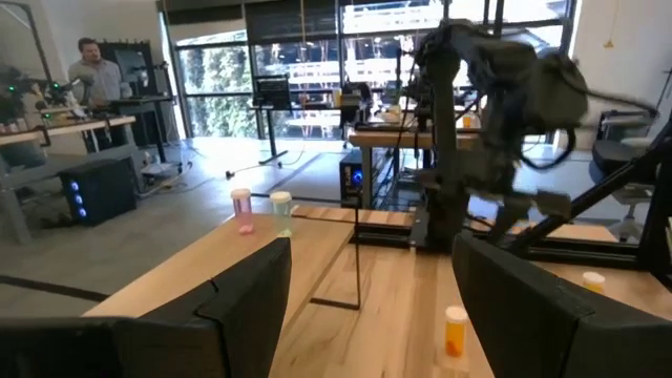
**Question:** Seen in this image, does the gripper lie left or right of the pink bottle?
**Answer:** right

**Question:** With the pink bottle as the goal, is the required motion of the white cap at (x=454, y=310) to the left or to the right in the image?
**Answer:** left

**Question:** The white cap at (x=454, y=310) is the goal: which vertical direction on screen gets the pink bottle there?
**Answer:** down

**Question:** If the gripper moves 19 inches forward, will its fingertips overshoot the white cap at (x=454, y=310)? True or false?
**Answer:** true

